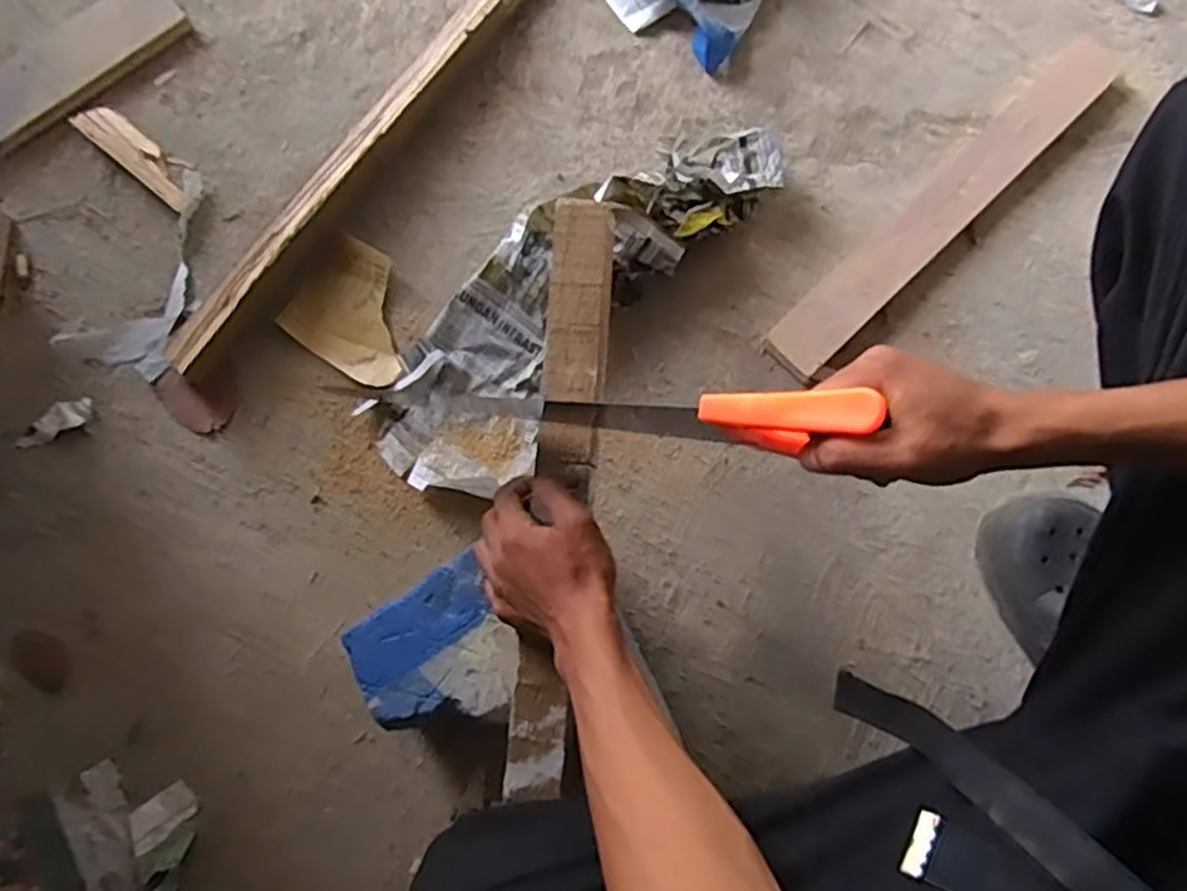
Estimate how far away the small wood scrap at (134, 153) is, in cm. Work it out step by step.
Edges: (77, 113), (185, 203)
Actual size ≈ 14.4 cm
Apparent size = √((185 − 77)² + (203 − 113)²) = 141 px
Focal length ≈ 760 px
Distance = focal length × actual size / apparent size = 760 × 14.4 / 141 = 77.6 cm
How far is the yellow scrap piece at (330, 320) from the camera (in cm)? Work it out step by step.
Edges: (294, 294), (402, 371)
Actual size ≈ 12.8 cm
Apparent size = √((402 − 294)² + (371 − 294)²) = 133 px
Distance = focal length × actual size / apparent size = 760 × 12.8 / 133 = 73.1 cm
